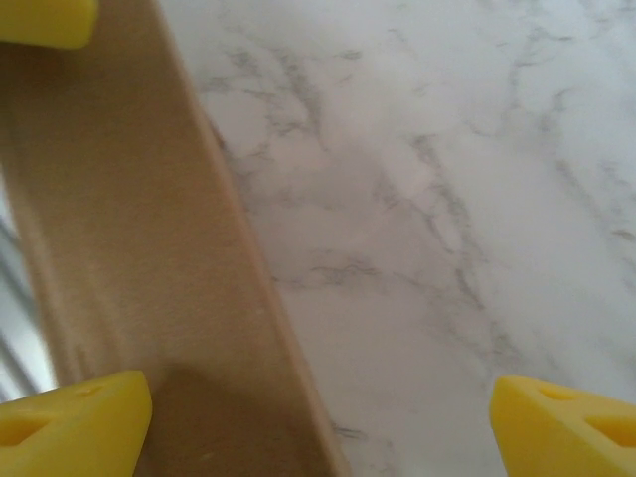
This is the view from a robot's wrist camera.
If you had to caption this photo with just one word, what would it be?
Cardboard
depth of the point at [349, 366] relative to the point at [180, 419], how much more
160 mm behind.
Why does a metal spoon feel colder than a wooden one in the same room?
Metal conducts heat away from your hand faster than wood does.
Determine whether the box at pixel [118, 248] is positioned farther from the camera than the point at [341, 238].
No.
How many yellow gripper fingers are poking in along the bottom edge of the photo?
Two
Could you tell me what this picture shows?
A close-up view of a brown, cardboard-like object on a white surface with grey marble-style veins, with yellow gripper fingers at the bottom corners and a bit of something yellow at the top left.
